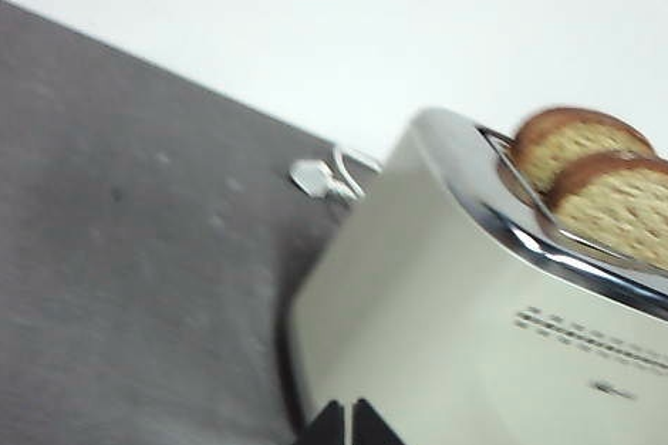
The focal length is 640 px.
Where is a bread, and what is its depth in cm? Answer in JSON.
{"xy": [557, 137], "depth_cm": 36.6}
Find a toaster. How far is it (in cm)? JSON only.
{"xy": [542, 364], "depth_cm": 31.8}
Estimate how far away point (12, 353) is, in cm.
32.7
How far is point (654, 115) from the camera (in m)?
0.87
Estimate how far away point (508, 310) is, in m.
0.30
